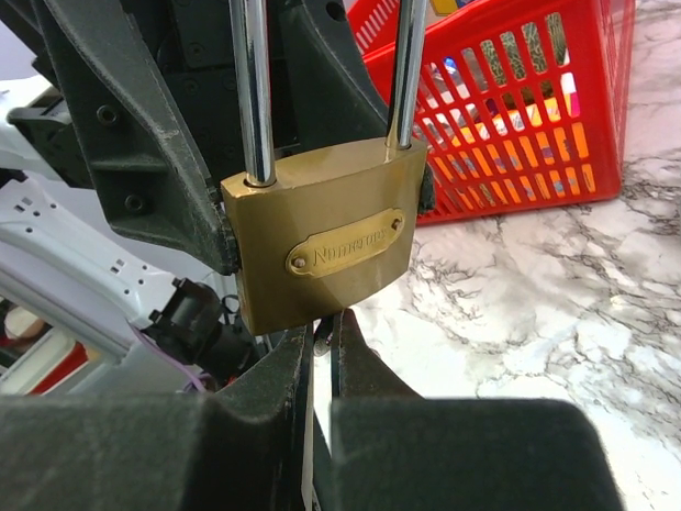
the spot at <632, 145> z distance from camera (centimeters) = 45
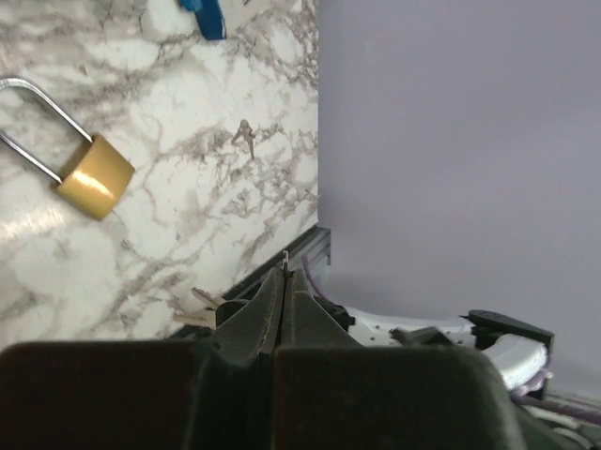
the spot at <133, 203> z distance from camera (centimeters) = 34
